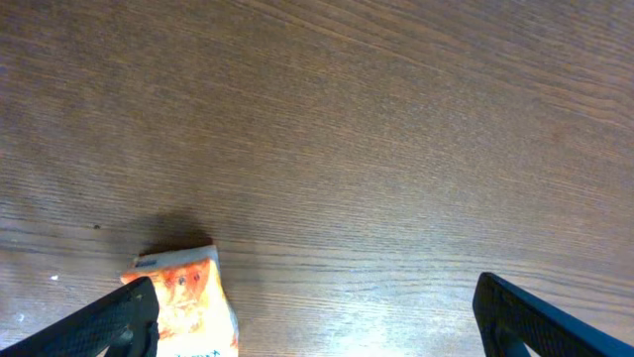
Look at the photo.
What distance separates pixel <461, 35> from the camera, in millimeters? 213
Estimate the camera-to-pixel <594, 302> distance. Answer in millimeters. 307
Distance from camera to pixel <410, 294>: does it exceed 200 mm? yes
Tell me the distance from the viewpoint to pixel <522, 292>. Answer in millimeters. 82
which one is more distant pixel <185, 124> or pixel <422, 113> pixel <422, 113>
